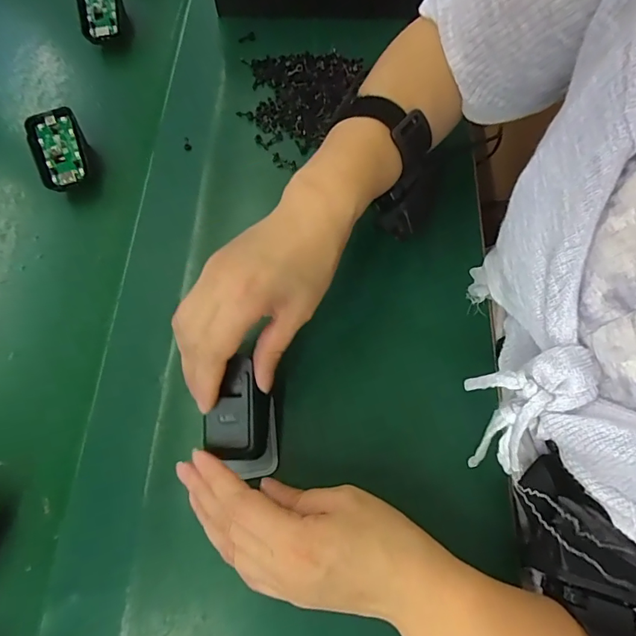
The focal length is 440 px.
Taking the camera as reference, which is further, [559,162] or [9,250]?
[9,250]

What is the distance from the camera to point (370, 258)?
14.14 inches

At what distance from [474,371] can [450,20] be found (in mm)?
242

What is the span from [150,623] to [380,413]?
0.197 m

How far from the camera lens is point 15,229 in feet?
1.271

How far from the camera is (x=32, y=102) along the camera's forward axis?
455 mm

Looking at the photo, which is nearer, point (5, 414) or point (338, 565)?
point (338, 565)

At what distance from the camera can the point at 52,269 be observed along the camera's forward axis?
371 mm

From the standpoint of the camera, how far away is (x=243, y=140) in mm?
416

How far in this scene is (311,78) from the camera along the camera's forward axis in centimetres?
42.8

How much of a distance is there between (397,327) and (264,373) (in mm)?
118

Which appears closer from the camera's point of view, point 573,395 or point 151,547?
point 573,395

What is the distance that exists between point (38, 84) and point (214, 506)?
17.98 inches

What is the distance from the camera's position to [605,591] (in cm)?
23.6

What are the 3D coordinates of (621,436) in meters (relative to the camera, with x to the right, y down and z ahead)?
(0.116, 0.046, 0.170)

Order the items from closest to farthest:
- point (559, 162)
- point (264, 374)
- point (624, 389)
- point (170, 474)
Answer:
point (624, 389), point (559, 162), point (264, 374), point (170, 474)

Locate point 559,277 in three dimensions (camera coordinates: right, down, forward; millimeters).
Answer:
(106, -18, 195)

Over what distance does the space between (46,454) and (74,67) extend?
38.2 cm

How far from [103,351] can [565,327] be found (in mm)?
319

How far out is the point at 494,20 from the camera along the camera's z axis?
0.268m

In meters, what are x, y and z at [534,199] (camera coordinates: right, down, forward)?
(0.109, -0.060, 0.224)

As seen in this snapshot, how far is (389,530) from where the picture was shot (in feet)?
0.762

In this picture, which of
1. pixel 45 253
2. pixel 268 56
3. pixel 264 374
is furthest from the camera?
pixel 268 56
